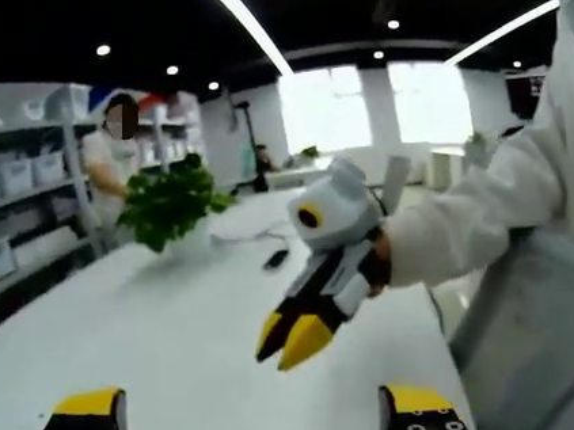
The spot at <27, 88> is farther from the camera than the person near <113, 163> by 0.49 m.
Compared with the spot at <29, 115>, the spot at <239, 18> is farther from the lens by 0.97 m.
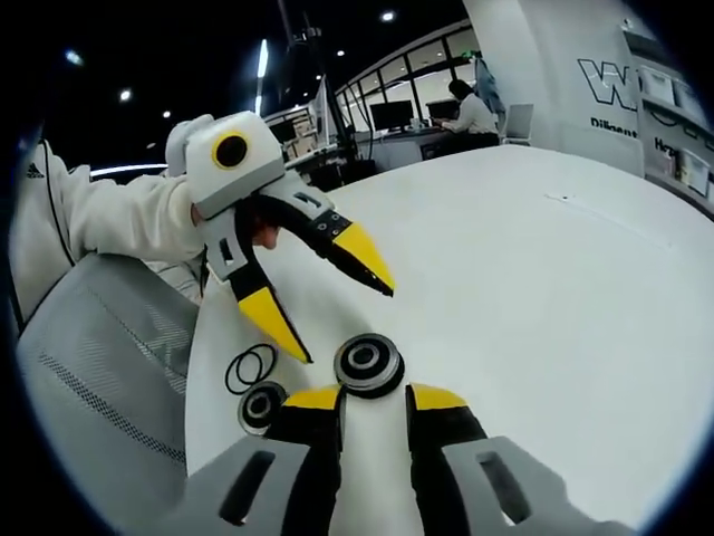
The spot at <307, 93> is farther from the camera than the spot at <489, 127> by 2.71 m.
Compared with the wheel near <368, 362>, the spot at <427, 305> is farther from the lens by 0.05 m.
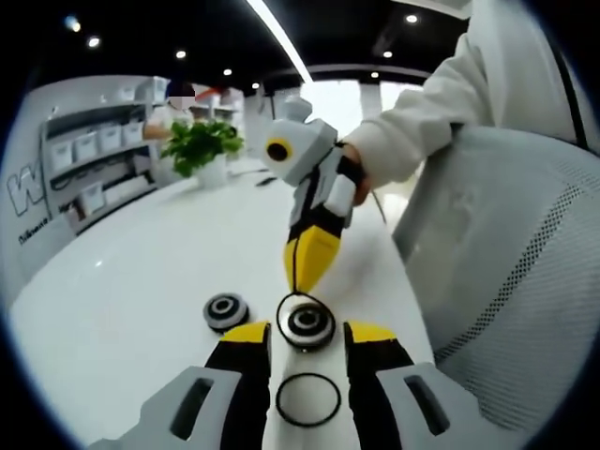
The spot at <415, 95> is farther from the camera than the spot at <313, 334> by 0.07 m.
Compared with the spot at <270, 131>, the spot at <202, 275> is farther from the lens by 0.05 m.
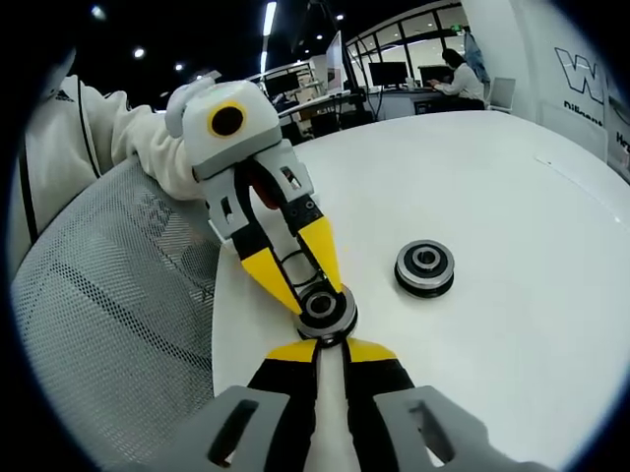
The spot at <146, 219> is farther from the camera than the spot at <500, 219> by 0.03 m.
